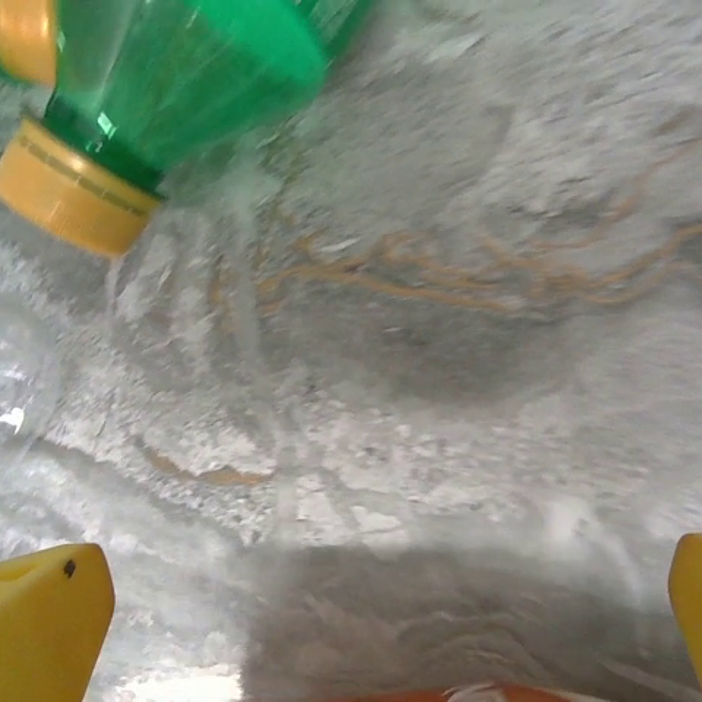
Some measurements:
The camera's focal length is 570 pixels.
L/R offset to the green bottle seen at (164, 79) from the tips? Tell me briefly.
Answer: About 43 mm to the left, I think.
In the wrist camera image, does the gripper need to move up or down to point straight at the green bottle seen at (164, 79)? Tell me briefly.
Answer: Up in the wrist-cam view.
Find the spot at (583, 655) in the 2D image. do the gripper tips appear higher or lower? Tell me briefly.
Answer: The gripper tips are higher in the 2D image.
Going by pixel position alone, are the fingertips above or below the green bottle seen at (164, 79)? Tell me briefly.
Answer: In the camera image, the fingertips are below the green bottle seen at (164, 79).
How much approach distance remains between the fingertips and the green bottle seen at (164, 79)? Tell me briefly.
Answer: Something like 50 mm.
